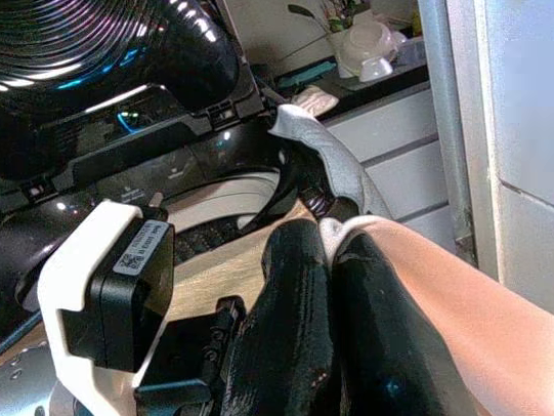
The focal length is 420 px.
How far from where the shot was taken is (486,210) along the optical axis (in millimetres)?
338

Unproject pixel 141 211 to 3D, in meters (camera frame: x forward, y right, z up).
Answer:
(0.154, -0.050, -0.001)

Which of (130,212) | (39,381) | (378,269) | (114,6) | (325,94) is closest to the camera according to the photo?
(378,269)

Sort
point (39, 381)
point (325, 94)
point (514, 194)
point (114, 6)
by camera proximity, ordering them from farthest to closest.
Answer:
point (325, 94)
point (114, 6)
point (514, 194)
point (39, 381)

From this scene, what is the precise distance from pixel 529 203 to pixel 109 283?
0.928 feet

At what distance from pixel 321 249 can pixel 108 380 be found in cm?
9.9

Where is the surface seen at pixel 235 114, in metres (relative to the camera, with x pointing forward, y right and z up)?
(0.721, -0.072, 0.163)

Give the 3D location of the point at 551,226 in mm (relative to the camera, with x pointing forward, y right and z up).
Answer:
(271, 187, -13)

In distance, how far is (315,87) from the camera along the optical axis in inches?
47.01

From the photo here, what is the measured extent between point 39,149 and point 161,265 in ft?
2.273

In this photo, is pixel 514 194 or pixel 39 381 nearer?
pixel 39 381

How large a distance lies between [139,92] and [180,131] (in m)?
0.090

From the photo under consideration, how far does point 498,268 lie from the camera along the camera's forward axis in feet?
1.170

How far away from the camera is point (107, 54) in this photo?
0.659 meters

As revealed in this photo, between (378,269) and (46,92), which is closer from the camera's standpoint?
(378,269)

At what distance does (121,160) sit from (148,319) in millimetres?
662

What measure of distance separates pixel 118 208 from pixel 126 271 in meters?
0.029

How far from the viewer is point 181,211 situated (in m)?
0.886

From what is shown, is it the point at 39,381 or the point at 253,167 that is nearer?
the point at 39,381

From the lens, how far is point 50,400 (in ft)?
0.543

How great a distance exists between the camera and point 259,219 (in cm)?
53.5

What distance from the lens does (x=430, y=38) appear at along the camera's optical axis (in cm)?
31.8

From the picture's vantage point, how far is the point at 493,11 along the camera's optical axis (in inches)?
10.16
